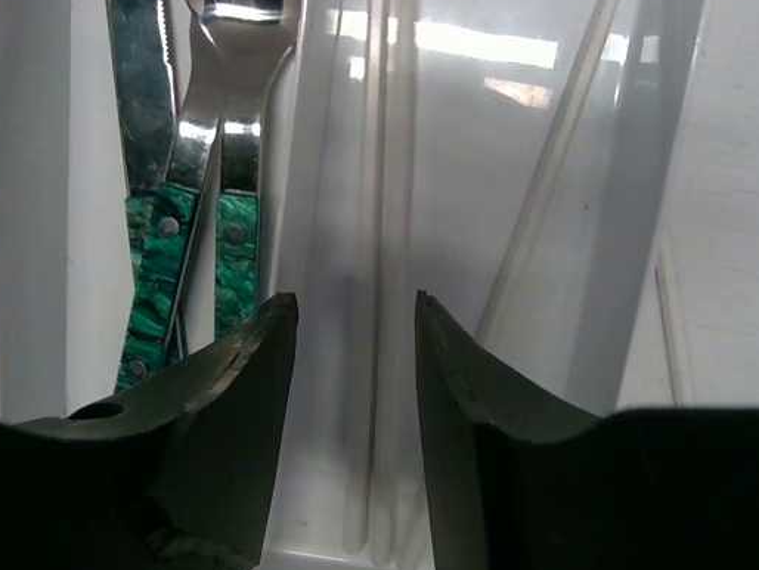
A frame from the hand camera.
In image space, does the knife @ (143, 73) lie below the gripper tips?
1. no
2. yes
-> 1. no
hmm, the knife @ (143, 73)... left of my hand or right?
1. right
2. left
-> 2. left
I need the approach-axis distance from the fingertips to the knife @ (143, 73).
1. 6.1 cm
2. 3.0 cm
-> 1. 6.1 cm
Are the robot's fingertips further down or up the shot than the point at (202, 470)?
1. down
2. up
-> 2. up
